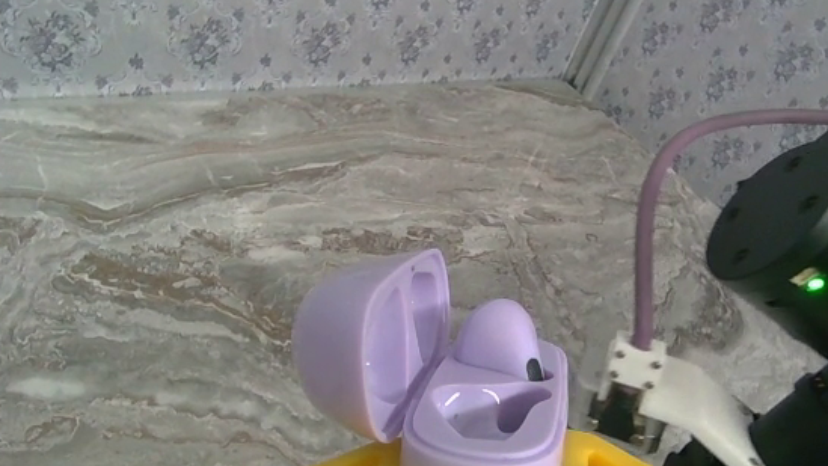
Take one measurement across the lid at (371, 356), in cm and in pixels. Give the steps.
True size ≈ 2.4 cm
Edges: (371, 261), (371, 438)
Apparent size = 438 - 261 = 177 px
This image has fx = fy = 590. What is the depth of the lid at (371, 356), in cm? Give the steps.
Distance from the camera = focal length × true size / apparent size = 590 × 2.4 / 177 = 8.0 cm
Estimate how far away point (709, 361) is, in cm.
49.3
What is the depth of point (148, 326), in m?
0.344
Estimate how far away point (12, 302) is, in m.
0.326
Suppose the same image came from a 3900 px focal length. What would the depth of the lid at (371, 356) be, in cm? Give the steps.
Distance from the camera = focal length × true size / apparent size = 3900 × 2.4 / 177 = 52.9 cm
